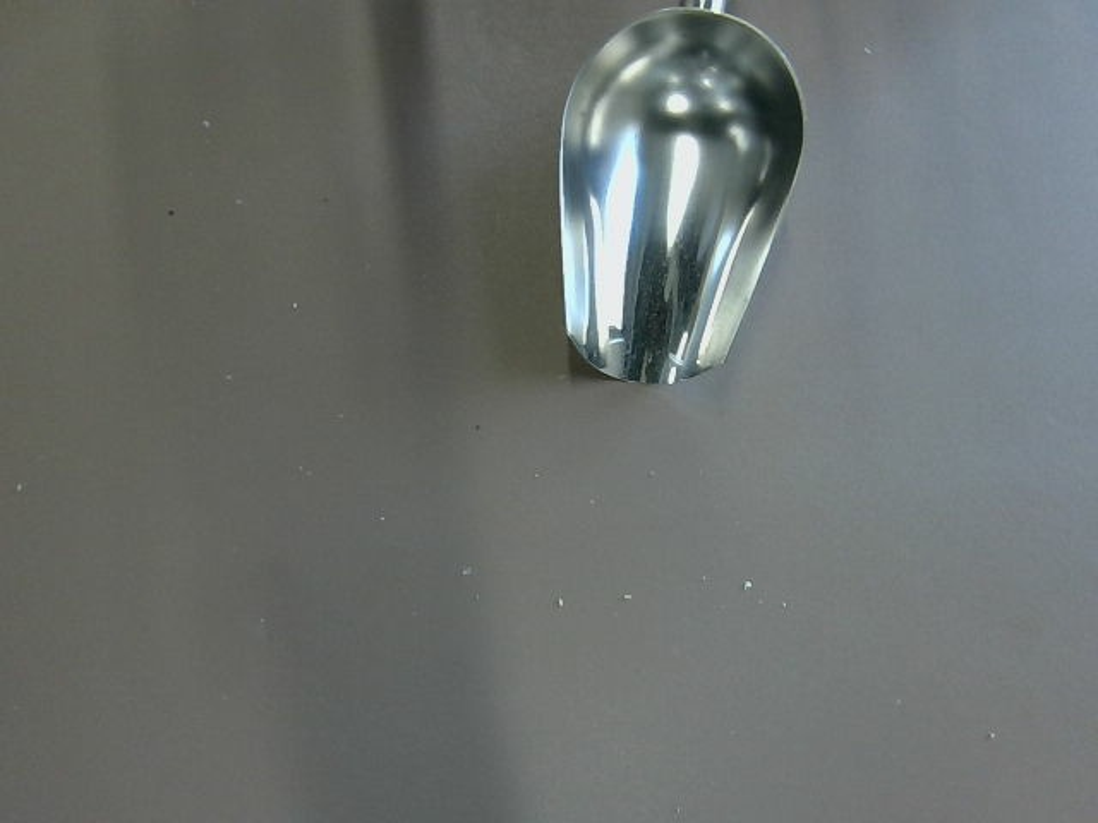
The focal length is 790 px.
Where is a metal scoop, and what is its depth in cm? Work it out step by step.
Pixel: (683, 120)
Opposite edges: (561, 192), (788, 192)
Size in pixels = 788 − 561 = 227 px
Real size ≈ 9.1 cm
Depth = focal length × real size ÷ size in pixels = 790 × 9.1 ÷ 227 = 31.7 cm
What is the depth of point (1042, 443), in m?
0.342
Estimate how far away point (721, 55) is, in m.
0.320
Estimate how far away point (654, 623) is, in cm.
33.9
